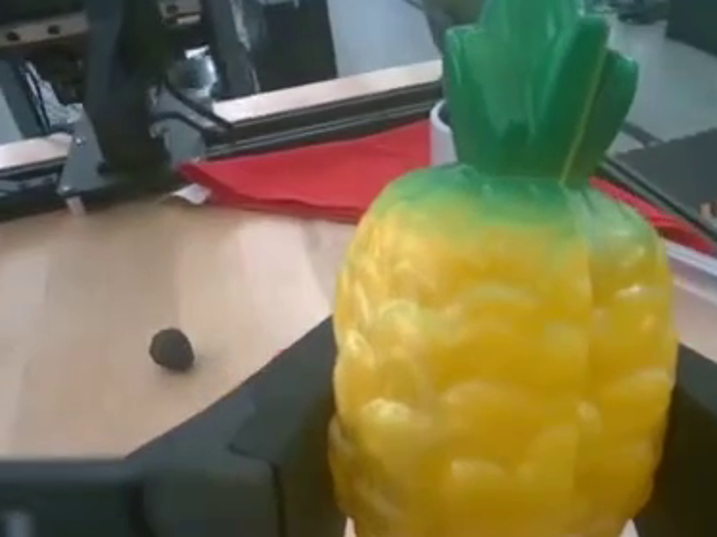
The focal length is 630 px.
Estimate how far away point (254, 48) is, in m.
2.293
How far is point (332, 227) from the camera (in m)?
0.492
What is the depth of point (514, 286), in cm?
6.9
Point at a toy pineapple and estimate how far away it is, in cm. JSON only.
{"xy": [507, 336], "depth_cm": 6.7}
